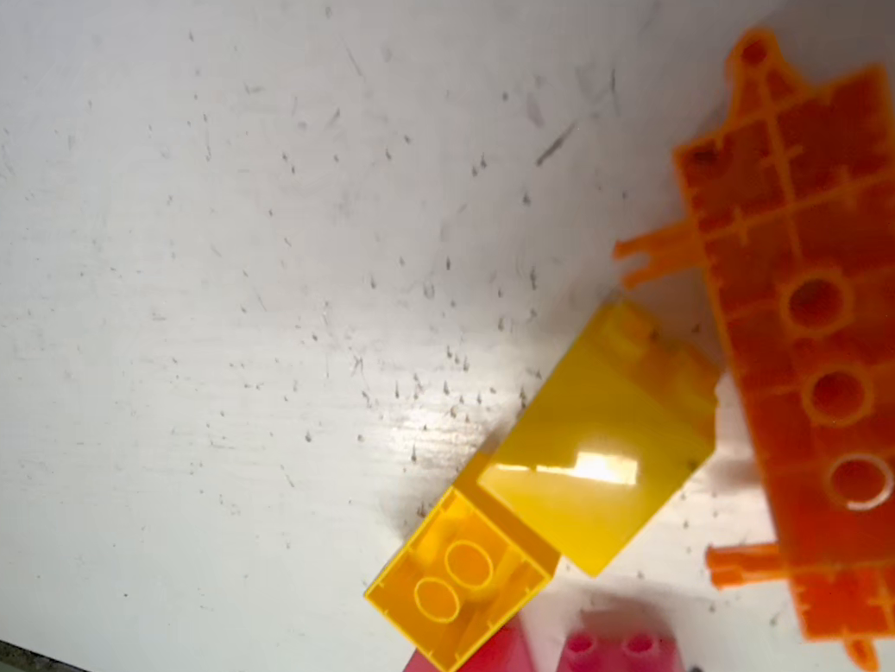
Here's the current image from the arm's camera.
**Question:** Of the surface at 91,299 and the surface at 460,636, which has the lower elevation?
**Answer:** the surface at 91,299

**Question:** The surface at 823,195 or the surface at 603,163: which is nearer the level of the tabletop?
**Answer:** the surface at 603,163

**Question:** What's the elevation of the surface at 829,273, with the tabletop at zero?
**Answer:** 0.9 in

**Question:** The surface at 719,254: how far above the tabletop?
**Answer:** 0.9 in

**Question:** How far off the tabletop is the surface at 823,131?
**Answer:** 0.8 in

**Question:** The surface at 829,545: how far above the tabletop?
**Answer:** 0.9 in

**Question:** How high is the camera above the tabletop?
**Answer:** 5.3 in

